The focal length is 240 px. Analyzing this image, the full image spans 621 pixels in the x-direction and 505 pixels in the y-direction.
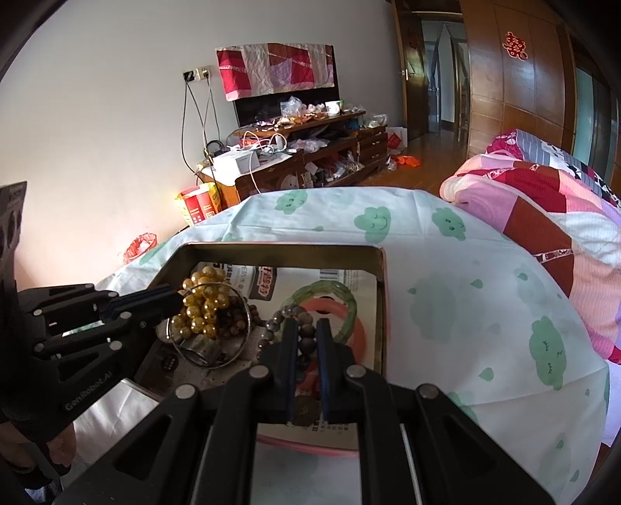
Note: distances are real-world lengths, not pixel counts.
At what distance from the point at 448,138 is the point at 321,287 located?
4094 mm

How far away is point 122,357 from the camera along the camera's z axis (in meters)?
0.084

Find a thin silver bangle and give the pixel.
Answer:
(210, 330)

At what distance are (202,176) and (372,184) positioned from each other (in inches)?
47.09

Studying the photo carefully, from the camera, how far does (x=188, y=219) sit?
123.8 centimetres

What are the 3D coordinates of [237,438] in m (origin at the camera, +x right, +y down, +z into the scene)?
(-0.016, 0.042, 0.045)

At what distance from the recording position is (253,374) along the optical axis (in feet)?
0.236

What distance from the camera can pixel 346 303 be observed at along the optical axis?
0.170 metres

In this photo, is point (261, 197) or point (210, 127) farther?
point (210, 127)

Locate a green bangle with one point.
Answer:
(334, 299)

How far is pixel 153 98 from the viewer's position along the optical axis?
88.5 cm

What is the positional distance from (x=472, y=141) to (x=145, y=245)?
3321 millimetres

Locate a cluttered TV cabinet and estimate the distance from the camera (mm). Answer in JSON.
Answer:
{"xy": [310, 155], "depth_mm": 1297}

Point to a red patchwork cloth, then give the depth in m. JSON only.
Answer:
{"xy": [275, 70], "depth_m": 1.108}

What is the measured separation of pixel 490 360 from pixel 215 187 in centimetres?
134.7

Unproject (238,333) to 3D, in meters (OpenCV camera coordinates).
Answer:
(-0.052, 0.055, 0.180)

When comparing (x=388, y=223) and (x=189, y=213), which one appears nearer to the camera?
(x=388, y=223)

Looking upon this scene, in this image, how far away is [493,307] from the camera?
0.160m

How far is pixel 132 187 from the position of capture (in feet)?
3.514

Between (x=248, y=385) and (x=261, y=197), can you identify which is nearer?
(x=248, y=385)

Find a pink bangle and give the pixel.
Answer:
[359,335]

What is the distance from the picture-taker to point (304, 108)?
1212mm
